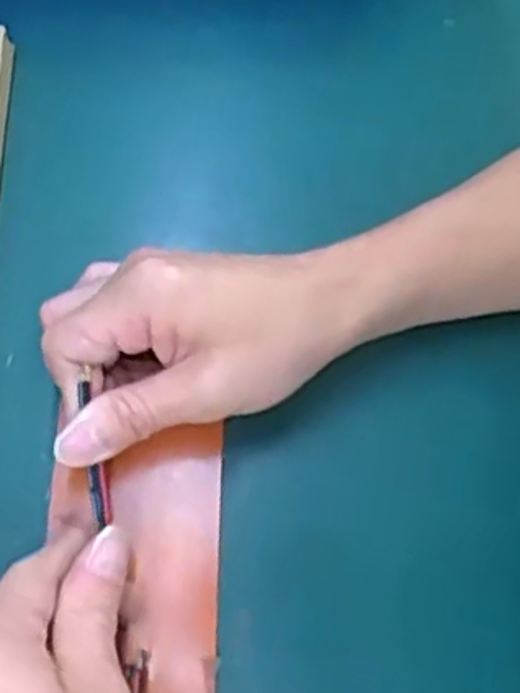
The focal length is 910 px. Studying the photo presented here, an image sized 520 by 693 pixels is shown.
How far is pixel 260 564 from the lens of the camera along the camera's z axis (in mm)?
426

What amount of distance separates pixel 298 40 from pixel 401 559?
10.83 inches

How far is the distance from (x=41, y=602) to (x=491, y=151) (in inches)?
14.20

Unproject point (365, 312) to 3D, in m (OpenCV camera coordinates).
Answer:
(0.041, -0.014, 0.373)

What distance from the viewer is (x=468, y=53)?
49.8cm

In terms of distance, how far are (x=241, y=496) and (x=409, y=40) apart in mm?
262

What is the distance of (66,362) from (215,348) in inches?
2.33

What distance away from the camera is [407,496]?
0.440 meters

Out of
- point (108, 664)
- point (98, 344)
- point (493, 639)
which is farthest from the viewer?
point (493, 639)

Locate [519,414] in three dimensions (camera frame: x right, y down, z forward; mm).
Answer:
(114, 28, 433)

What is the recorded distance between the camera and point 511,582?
0.429 meters

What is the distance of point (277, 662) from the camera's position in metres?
0.406

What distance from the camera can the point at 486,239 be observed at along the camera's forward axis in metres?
0.385

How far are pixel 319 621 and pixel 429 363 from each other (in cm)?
12.3

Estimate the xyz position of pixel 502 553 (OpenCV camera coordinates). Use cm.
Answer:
(10.4, 8.8, 43.2)

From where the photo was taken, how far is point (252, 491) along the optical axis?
1.437 ft

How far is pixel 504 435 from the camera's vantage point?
435 mm

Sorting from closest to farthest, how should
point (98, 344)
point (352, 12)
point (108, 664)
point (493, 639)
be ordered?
point (108, 664)
point (98, 344)
point (493, 639)
point (352, 12)

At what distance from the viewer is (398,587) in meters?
0.429

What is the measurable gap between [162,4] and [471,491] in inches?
11.70

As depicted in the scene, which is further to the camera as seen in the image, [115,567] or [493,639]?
[493,639]

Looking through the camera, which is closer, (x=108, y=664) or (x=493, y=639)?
(x=108, y=664)

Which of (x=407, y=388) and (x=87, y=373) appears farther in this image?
(x=407, y=388)
